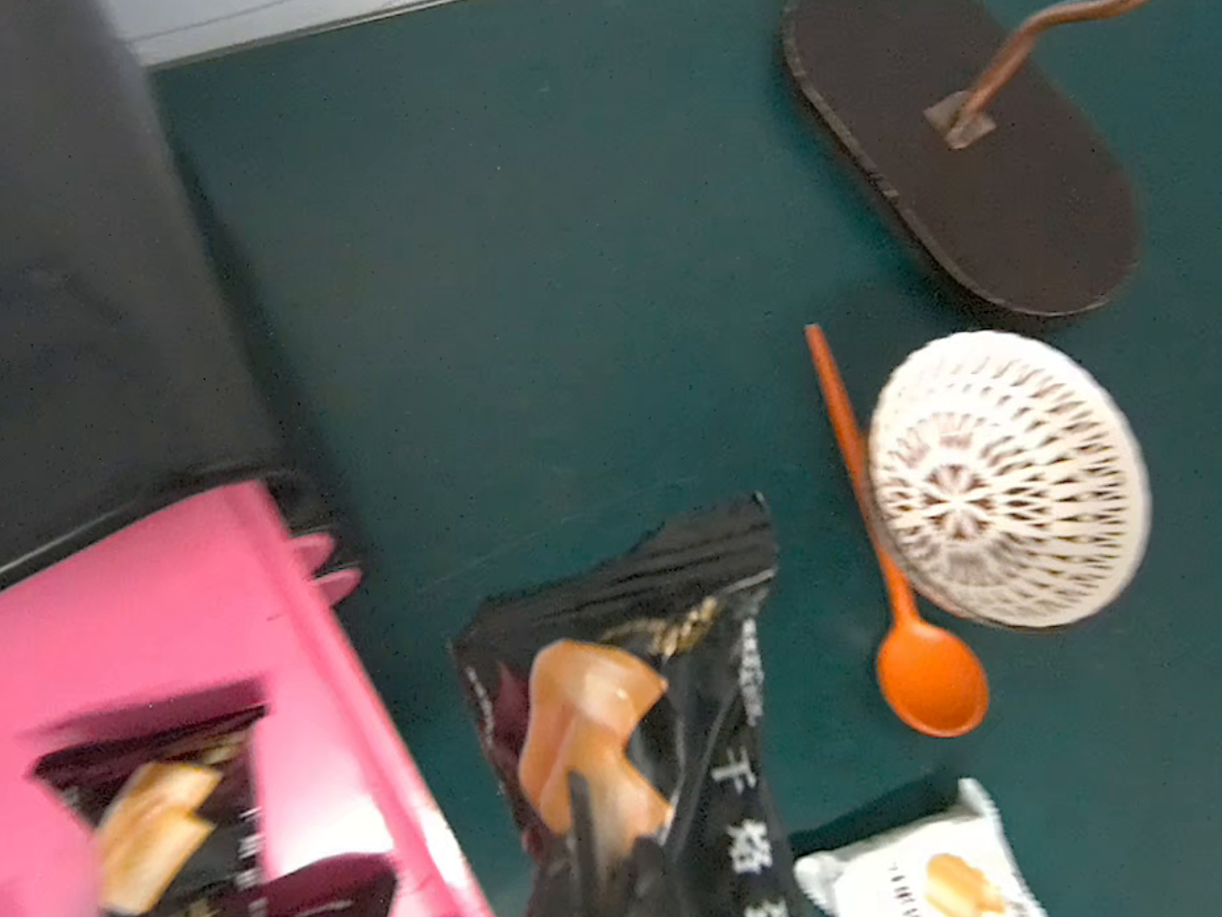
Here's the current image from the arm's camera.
- farther from viewpoint the white cookie packet @ [918, 891] vs the white patterned bowl @ [1006, 457]: the white patterned bowl
- the white patterned bowl @ [1006, 457] grasp width: 0.11 meters
